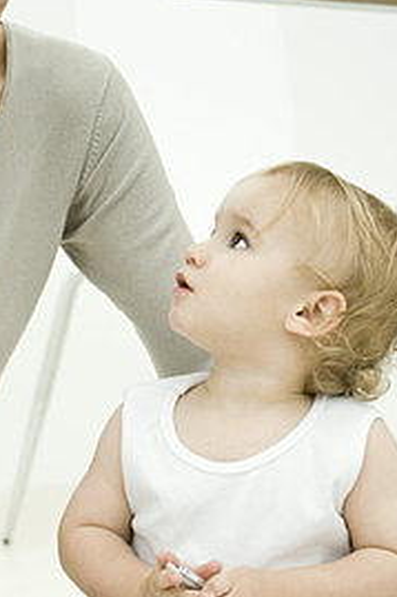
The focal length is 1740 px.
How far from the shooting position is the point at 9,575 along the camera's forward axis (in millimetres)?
2262

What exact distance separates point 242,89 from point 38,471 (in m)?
0.76

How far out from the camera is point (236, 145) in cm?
307

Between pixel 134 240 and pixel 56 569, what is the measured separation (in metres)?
0.93

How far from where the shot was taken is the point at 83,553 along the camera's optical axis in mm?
1341

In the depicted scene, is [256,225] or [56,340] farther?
[56,340]

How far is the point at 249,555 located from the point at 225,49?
1834 mm

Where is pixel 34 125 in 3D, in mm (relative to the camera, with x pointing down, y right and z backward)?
(-140, -133, -1417)

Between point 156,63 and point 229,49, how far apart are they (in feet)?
0.59

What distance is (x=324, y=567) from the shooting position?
4.21ft

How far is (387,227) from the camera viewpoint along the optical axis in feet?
4.65

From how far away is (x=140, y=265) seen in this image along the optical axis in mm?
1484

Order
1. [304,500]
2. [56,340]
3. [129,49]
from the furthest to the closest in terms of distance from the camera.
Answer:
[129,49]
[56,340]
[304,500]

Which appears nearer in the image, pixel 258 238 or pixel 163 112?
pixel 258 238

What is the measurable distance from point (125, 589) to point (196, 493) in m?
0.09

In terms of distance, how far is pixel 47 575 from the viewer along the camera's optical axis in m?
2.26

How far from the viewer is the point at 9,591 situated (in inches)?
85.3

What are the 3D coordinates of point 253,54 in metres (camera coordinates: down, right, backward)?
(-0.43, 0.10, -3.11)

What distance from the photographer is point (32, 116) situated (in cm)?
142

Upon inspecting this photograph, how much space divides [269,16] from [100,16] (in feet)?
1.35

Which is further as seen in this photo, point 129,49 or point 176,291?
point 129,49

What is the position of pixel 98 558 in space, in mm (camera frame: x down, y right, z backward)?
(200, -77, -1330)

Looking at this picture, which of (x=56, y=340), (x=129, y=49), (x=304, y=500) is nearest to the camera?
(x=304, y=500)
